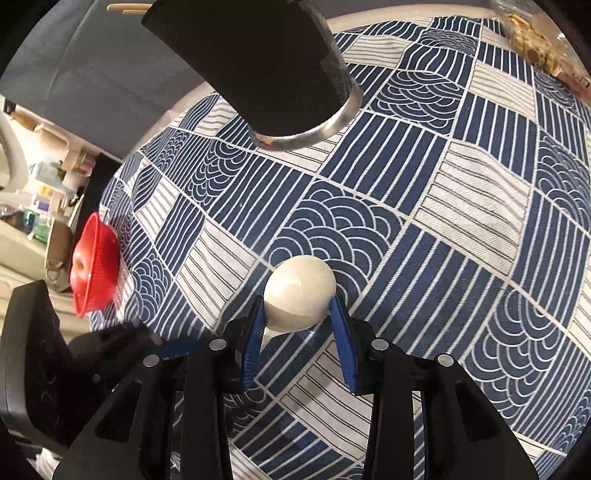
farther from lens, point [193, 192] or point [291, 292]: point [193, 192]
sensor-to-point [235, 149] distance (mm): 215
measured depth of point [139, 343] (mm): 128
spatial distance point [193, 192] to point [263, 383] (mm): 199
distance from point [382, 185] to point [237, 159] (mm): 141
